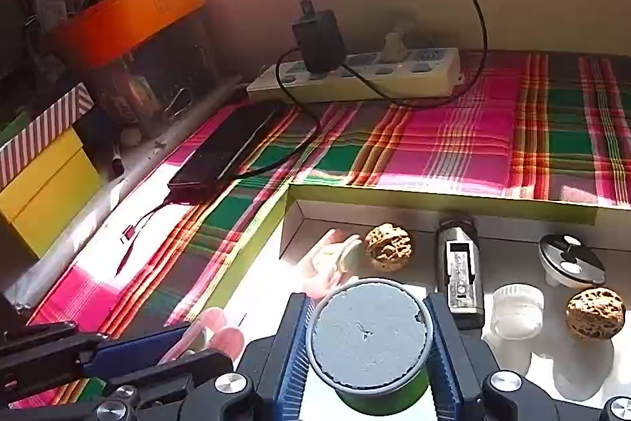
### Rotating the picture 90 degrees counterclockwise, which would sit farther left, the walnut at (389,245) or the power strip at (429,72)?
(A) the walnut
(B) the power strip
(B)

### Of the walnut at (389,245) and the power strip at (429,72), is the walnut at (389,245) the one that isn't nearer the camera?
(A) no
(B) yes
(A)

### In a depth image where larger numbers mean farther from the camera, which would have the smaller value, the power strip at (429,72) or the walnut at (389,245)?
(A) the walnut
(B) the power strip
(A)

